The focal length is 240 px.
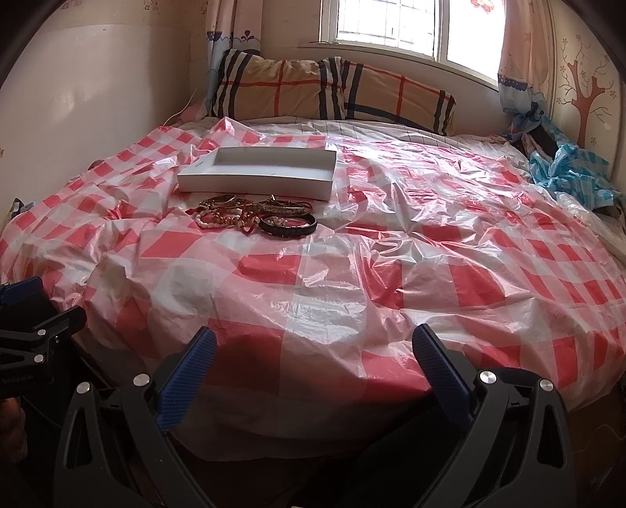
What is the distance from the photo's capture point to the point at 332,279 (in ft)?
0.685

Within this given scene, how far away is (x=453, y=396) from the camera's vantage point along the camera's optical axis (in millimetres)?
66

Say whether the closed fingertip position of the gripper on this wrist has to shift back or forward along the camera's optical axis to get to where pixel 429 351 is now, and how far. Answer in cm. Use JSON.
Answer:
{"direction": "back", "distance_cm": 3.7}

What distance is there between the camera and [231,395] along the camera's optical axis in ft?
0.505

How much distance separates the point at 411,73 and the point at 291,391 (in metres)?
1.410

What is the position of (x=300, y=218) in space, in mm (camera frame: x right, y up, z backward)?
(-20, 63, -338)

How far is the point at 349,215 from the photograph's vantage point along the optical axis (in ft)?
1.139

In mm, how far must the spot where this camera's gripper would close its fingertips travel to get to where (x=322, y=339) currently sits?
30

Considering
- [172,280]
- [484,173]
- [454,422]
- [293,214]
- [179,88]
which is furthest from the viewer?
[179,88]

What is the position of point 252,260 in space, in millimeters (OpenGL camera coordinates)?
(-60, 2, -229)

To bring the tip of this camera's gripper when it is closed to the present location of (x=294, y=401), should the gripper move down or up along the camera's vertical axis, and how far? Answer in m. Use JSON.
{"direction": "down", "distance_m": 0.063}

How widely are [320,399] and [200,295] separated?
0.385 ft

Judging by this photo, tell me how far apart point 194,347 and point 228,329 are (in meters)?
0.065

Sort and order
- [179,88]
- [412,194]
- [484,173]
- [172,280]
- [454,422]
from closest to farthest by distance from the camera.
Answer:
[454,422] < [172,280] < [412,194] < [484,173] < [179,88]

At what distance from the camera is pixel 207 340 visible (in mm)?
101

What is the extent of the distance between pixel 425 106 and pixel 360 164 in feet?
2.599

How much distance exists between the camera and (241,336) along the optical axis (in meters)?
0.150

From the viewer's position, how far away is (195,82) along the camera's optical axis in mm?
990

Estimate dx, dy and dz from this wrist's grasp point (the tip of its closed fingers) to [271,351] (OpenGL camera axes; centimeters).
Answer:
(-2.9, -2.2, -1.9)

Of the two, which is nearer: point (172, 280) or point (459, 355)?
point (459, 355)

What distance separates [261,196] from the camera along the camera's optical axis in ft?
1.261

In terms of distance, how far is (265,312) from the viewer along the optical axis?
166 mm

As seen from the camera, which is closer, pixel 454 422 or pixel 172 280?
pixel 454 422

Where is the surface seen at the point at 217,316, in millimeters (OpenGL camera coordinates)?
(-69, -39, -160)

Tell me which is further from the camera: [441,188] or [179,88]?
[179,88]

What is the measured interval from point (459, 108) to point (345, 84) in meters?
0.654

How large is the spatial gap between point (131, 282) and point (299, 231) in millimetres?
206
